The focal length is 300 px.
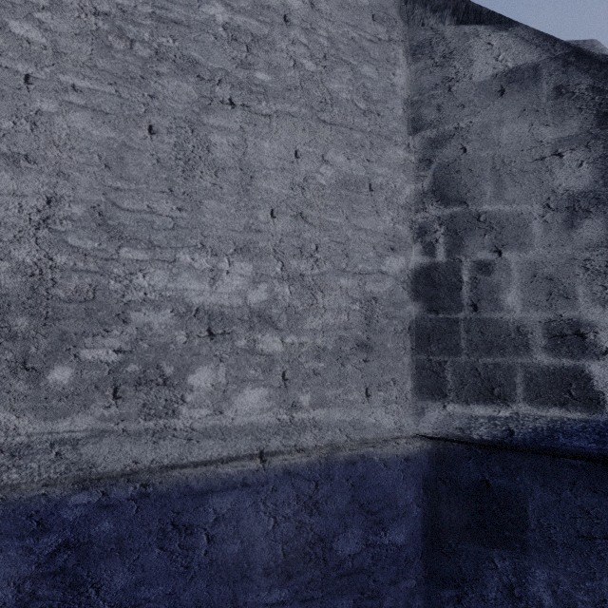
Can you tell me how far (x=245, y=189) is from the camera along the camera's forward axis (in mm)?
2107

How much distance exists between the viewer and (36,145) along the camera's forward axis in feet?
5.60

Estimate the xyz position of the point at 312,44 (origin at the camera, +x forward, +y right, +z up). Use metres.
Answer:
(2.45, 0.07, 2.09)

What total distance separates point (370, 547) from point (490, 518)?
0.82 meters

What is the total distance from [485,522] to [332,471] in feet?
3.65

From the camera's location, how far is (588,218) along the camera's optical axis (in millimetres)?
2115

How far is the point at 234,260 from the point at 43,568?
5.81ft

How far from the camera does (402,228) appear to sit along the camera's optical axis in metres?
2.55

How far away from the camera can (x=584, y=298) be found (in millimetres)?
2066

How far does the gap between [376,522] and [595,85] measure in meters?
3.43

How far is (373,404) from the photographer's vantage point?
7.41 ft

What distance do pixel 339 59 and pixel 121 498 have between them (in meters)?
3.39

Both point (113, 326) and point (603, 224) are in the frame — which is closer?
point (113, 326)

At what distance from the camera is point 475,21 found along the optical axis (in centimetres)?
257

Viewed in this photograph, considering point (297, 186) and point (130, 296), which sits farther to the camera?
point (297, 186)

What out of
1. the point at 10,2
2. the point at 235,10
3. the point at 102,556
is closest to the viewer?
the point at 102,556

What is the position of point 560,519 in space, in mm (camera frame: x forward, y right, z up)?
(1878, 1582, -1329)

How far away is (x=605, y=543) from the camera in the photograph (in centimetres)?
178

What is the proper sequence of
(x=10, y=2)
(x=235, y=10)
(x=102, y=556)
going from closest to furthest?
(x=102, y=556) < (x=10, y=2) < (x=235, y=10)

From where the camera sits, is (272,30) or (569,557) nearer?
(569,557)

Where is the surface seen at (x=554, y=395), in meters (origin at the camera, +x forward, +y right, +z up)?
(2.06, 1.70, -0.62)

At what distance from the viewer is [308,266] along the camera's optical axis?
2.21 meters

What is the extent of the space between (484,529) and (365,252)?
207 centimetres
